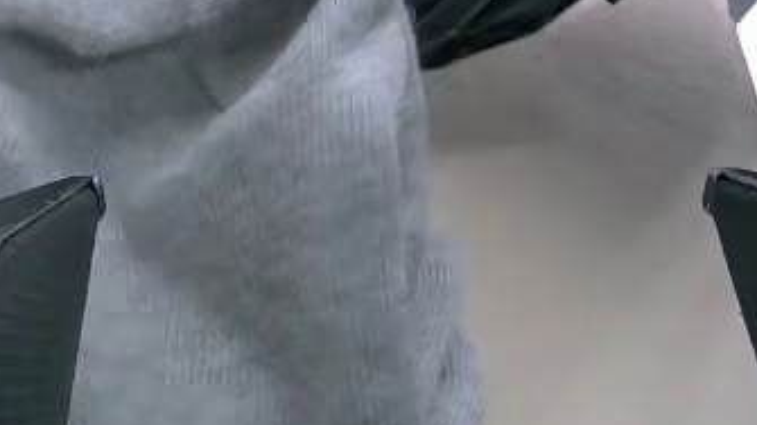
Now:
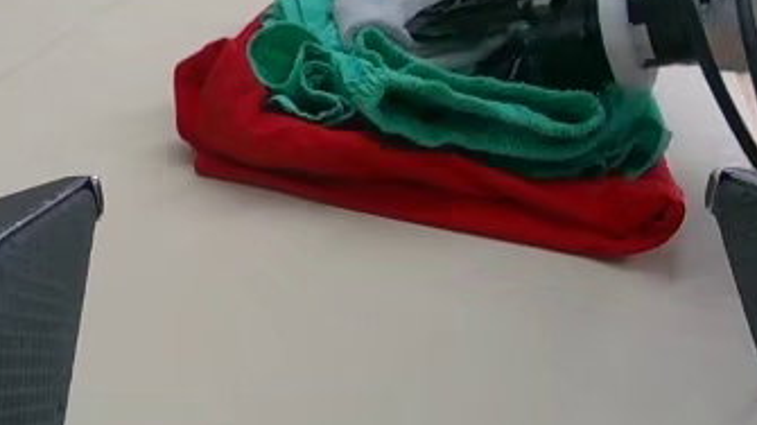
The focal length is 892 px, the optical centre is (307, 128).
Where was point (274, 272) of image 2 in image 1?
out of view
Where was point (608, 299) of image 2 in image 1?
out of view
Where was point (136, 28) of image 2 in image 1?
out of view
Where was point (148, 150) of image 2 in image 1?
out of view
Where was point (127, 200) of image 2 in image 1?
out of view
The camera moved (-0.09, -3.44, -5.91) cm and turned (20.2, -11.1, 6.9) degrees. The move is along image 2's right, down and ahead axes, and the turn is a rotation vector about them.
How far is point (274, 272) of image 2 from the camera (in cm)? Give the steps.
Same point in image 1: out of view, so can't triangulate
Estimated depth ≈ 33.1 cm
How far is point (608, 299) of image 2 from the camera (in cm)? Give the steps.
Same point in image 1: out of view, so can't triangulate
Estimated depth ≈ 33.1 cm
